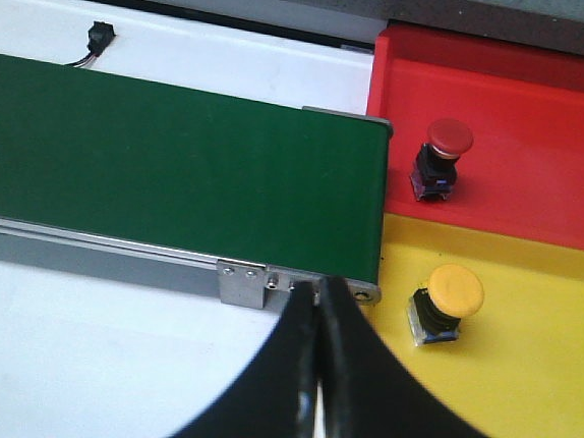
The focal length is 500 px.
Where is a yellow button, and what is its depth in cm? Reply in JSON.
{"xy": [455, 287], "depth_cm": 33.5}
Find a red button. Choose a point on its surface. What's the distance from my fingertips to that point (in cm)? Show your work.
Where the fingertips would meet: pixel (329, 319), depth: about 11.7 cm
Red button: pixel (450, 134), depth: about 41.1 cm
Ahead = object depth - fingertip depth = 41.1 - 11.7 = 29.4 cm
Right of the fingertips: about 10.6 cm
Down from the fingertips: about -7.0 cm
Total distance = sqrt(ahead^2 + right^2 + down^2) = sqrt(29.4^2 + 10.6^2 + (-7.0)^2) = 32.0 cm
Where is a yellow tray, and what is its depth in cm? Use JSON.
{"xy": [547, 362], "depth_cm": 38.7}
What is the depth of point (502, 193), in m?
0.478
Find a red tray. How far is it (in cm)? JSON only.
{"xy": [551, 172], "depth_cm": 50.0}
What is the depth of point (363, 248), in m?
0.353
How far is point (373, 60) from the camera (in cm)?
52.4
